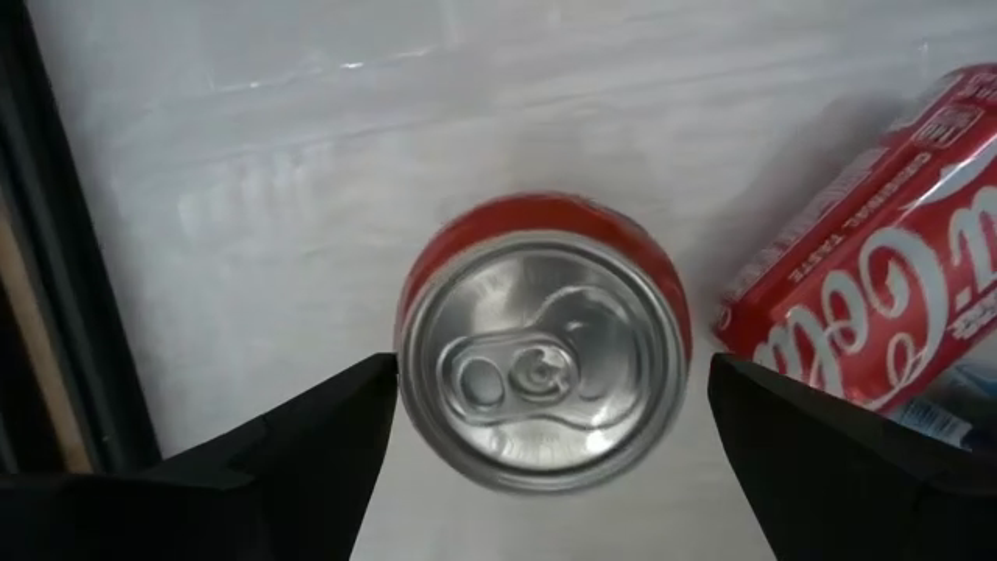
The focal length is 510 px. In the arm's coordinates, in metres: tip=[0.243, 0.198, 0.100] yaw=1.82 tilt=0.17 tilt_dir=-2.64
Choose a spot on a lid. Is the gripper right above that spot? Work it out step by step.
Lid: at (542, 362)
Spot straight below the gripper: (549, 373)
Error right in the picture ≈ -0.002 m
Error up in the picture ≈ 0.005 m
Picture right, in the arm's axes = (cos(yaw), sin(yaw)) = (cos(1.82), sin(1.82)) = (-0.247, 0.969)
Picture up, in the arm's axes = (-sin(yaw), cos(yaw)) = (-0.969, -0.247)
Move = error right × picture right + error up × picture up = -0.002 × (-0.247, 0.969) + 0.005 × (-0.969, -0.247) = (-0.004, -0.003) m
New position = tip + move = (0.243, 0.198) + (-0.004, -0.003) = (0.239, 0.195) m
Distance to move = √((-0.004)² + (-0.003)²) = 0.005 m
Lined up (within 0.02 m)? 0.005 < 0.02, so yes
